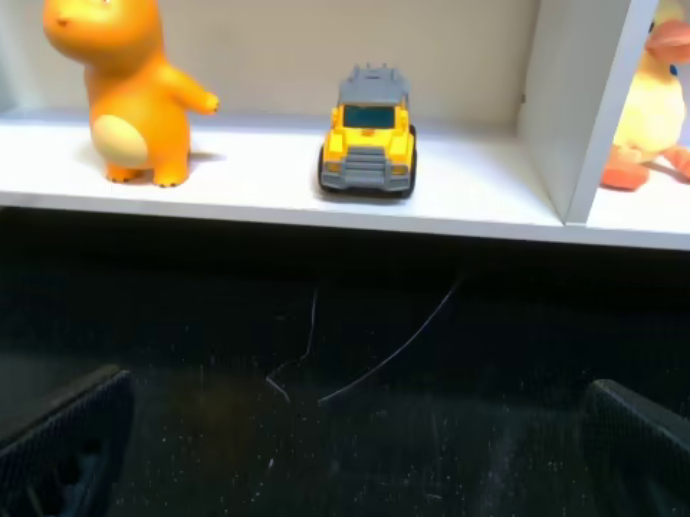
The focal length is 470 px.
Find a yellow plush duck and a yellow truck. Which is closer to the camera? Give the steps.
Yellow plush duck: at (647, 137), depth ≈ 31.8 cm
Yellow truck: at (368, 145), depth ≈ 28.4 cm
Compare the depths: 28.4 < 31.8
Closer: yellow truck
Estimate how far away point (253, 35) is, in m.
0.432
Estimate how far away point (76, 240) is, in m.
0.447
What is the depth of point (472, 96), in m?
0.433
